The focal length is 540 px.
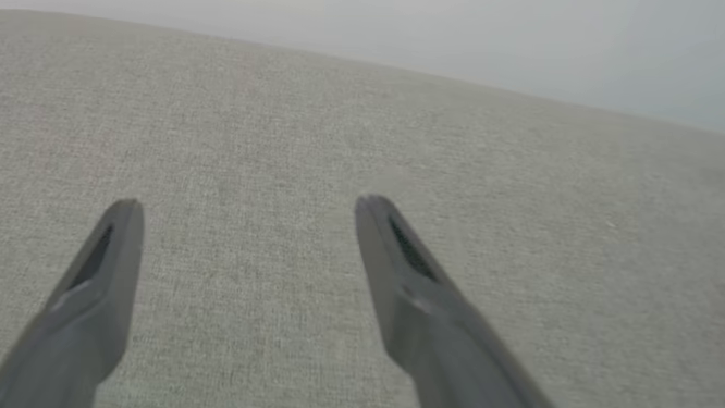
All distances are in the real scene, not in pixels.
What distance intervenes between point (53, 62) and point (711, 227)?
15.62 inches

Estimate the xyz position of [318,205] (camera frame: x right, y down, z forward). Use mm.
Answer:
(-22, 0, 266)

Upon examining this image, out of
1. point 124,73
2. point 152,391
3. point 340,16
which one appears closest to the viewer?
point 152,391

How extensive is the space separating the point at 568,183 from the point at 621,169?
0.140 feet

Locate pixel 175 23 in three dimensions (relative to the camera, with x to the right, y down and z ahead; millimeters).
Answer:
(-194, -190, 523)

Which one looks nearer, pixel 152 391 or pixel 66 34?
pixel 152 391

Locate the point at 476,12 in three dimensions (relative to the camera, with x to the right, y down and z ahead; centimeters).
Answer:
(12.0, -20.3, 57.5)

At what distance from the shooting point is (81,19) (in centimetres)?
38.2

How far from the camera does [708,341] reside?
0.260m

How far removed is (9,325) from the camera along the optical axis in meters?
0.181

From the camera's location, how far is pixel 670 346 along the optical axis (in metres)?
0.253

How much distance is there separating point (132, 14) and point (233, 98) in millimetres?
276

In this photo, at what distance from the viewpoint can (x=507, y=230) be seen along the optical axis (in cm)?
28.2

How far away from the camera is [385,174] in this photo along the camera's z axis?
0.971 ft

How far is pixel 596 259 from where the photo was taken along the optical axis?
0.917 feet

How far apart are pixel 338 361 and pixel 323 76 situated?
21.5 centimetres

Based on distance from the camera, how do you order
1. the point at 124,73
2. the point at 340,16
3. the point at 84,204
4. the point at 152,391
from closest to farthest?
the point at 152,391 < the point at 84,204 < the point at 124,73 < the point at 340,16

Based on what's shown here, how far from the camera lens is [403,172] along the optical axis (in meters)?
0.300

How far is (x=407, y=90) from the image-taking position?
370 mm

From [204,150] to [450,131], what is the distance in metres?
0.151

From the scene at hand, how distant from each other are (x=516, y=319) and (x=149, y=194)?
0.559ft

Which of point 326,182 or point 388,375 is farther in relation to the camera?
point 326,182

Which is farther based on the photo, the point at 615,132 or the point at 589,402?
the point at 615,132
